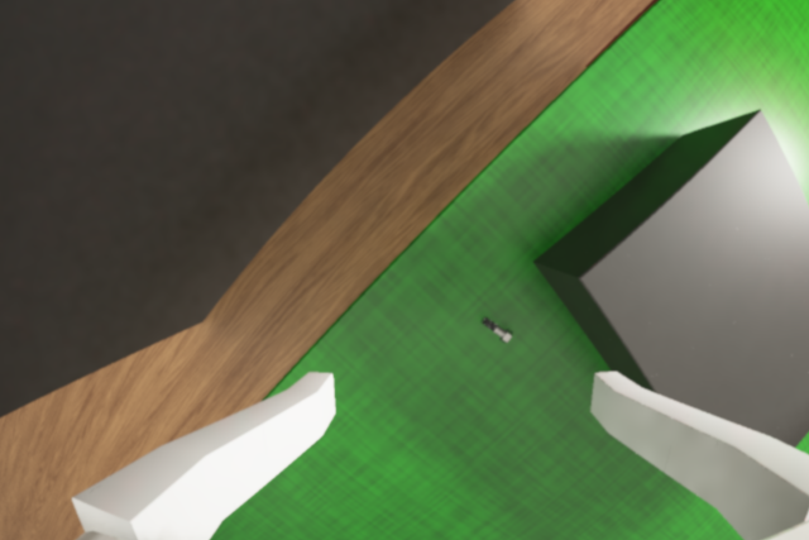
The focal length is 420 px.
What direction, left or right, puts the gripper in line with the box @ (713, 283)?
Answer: I'd say right.
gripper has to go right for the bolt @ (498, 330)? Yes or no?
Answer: yes
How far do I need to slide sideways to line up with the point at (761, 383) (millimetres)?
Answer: About 197 mm right, I think.
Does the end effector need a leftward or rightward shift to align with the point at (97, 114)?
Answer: Left, I think.
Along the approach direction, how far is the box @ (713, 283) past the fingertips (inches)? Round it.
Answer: Roughly 2 in.
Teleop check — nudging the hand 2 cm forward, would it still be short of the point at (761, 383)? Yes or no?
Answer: yes
